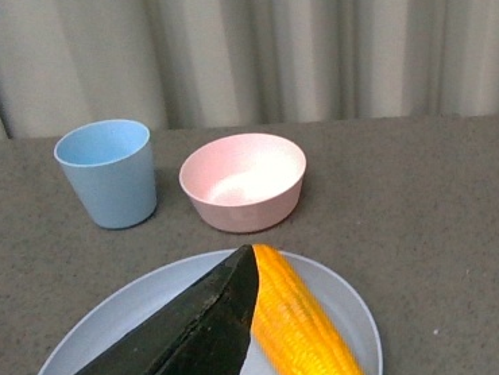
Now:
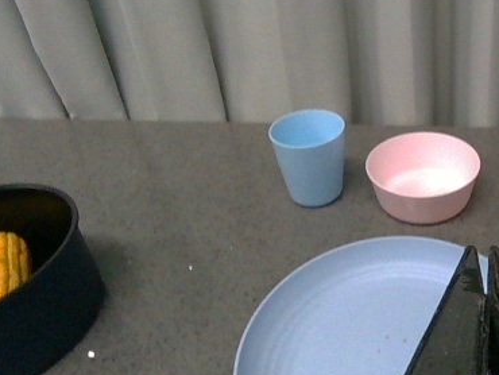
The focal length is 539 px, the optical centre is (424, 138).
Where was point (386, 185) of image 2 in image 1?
[203, 196]
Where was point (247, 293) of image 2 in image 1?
[38, 341]
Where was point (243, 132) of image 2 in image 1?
[30, 150]
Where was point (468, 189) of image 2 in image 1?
[296, 190]
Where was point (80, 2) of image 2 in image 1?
out of view
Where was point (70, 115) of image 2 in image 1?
out of view
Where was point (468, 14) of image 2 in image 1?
[285, 5]
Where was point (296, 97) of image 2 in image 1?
[95, 106]
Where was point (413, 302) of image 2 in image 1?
hidden
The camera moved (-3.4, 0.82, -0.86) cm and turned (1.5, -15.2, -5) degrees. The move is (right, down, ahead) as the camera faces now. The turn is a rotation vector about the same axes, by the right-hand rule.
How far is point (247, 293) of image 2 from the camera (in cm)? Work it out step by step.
Match in image 1: (38, 341)
Lens distortion: too large to triangulate
Estimated depth ≈ 47.2 cm
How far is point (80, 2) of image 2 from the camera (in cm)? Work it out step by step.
Match in image 1: out of view, so can't triangulate
Estimated depth ≈ 66.8 cm
